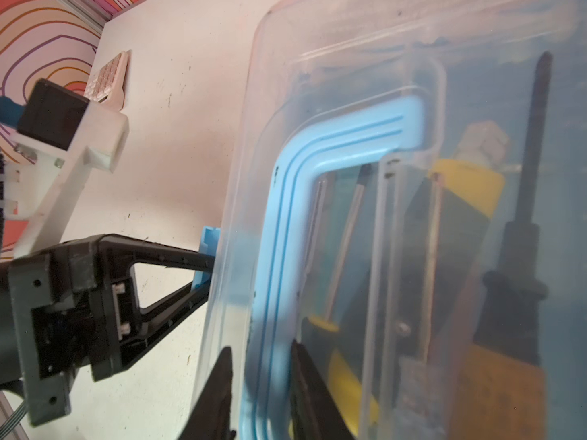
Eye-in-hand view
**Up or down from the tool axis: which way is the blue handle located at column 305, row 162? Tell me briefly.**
Move the gripper up.

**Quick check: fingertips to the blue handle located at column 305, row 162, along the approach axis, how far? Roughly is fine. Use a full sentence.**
The forward distance from the fingertips along the gripper's axis to the blue handle located at column 305, row 162 is 4 centimeters.

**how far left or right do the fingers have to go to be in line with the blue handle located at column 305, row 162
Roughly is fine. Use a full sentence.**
The left/right displacement of the blue handle located at column 305, row 162 relative to the tool tip is 2 centimeters to the right.

